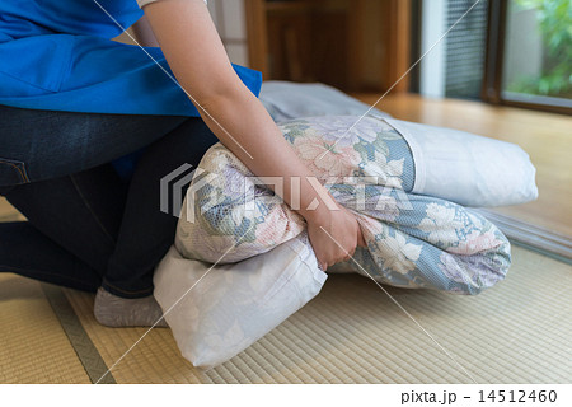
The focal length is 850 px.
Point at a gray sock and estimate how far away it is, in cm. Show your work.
Location: (127, 310)
Endpoints: (94, 307), (162, 316)
Apparent size = √((162 - 94)² + (316 - 307)²) = 69 px
Real size ≈ 16.0 cm
Distance from the camera = focal length · real size / apparent size = 850 · 16.0 / 69 = 197.1 cm
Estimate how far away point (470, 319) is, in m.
1.96
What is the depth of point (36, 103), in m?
1.80
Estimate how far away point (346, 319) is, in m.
2.00
